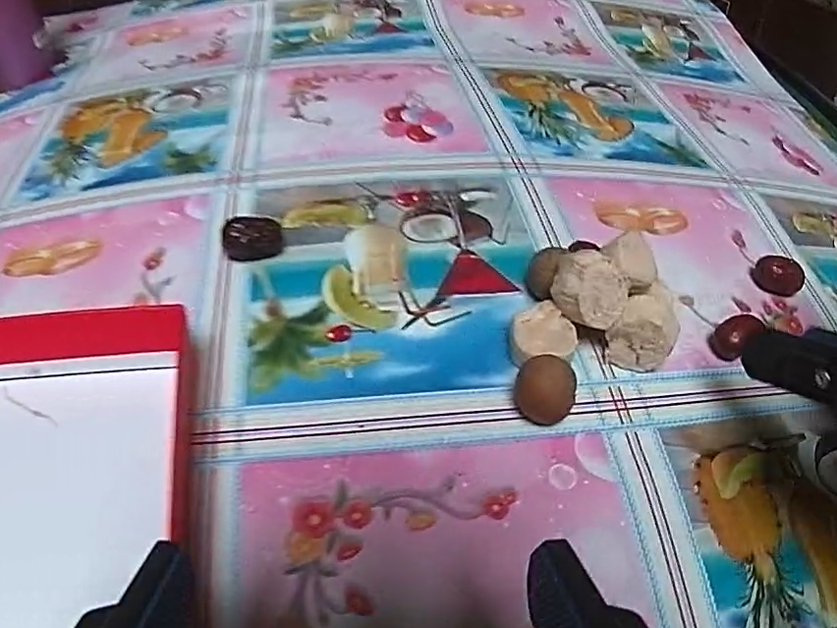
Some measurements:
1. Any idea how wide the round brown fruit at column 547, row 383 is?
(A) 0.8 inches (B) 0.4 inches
(A)
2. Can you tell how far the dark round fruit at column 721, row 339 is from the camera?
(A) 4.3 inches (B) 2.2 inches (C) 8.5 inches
(C)
